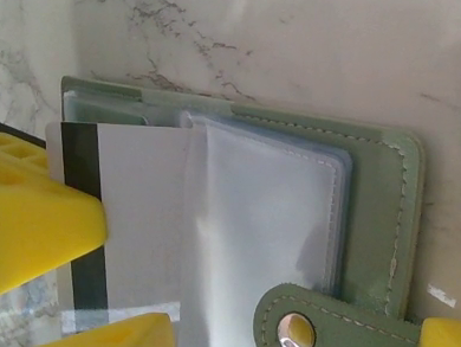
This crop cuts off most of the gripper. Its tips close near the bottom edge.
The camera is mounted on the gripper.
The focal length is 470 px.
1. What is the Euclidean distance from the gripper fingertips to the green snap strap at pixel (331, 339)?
0.5 in
